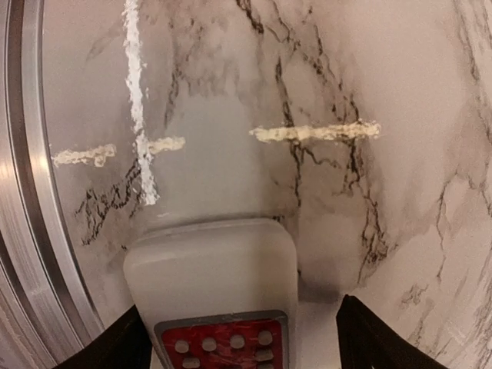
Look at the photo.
Q: Find: distance between gripper tips and the white remote control.
A) 5.4 cm B) 3.1 cm
A: B
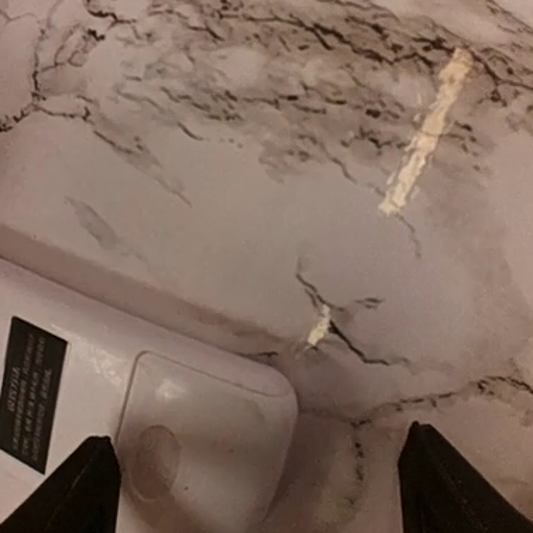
Q: Find: distance between gripper tips and the black label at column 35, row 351.
A) 5.6 cm B) 12.1 cm
A: A
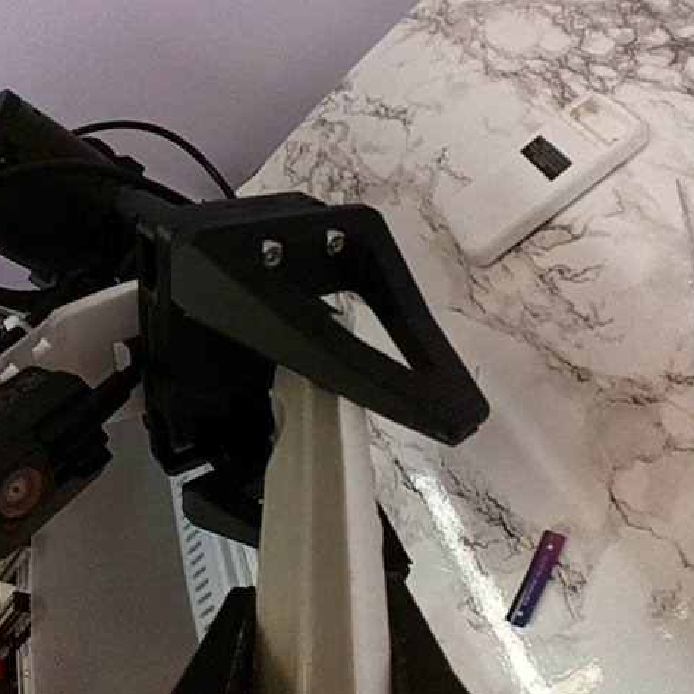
Q: Find: distance between gripper tips and the white remote control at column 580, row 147.
A) 44.0 cm B) 26.6 cm
A: B
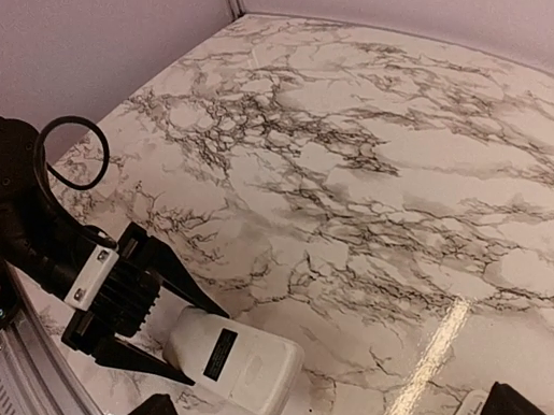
Q: Find: distance between gripper tips and the black label at column 227, row 338.
A) 35.7 cm B) 75.0 cm C) 157.5 cm D) 17.0 cm
A: D
